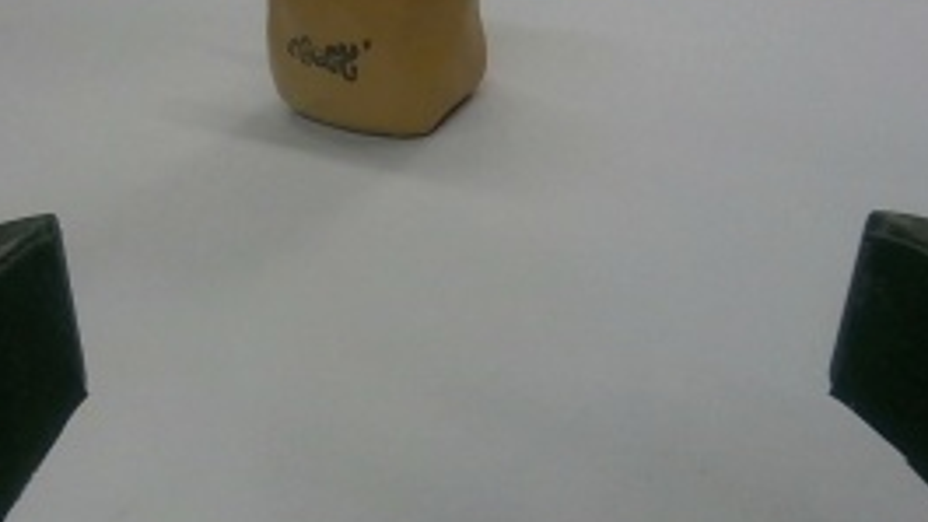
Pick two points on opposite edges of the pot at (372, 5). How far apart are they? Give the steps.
Actual span ~ 7.7 cm
Edges: (267, 7), (478, 7)
Span in pixels = 478 - 267 = 211 px
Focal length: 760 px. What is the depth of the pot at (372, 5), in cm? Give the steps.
Distance = focal length * actual span / span in pixels = 760 * 7.7 / 211 = 27.7 cm
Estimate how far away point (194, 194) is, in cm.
27.5
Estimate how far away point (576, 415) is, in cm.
17.6
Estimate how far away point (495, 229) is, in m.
0.24
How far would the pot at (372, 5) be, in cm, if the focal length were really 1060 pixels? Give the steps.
Distance = focal length * actual span / span in pixels = 1060 * 7.7 / 211 = 38.7 cm
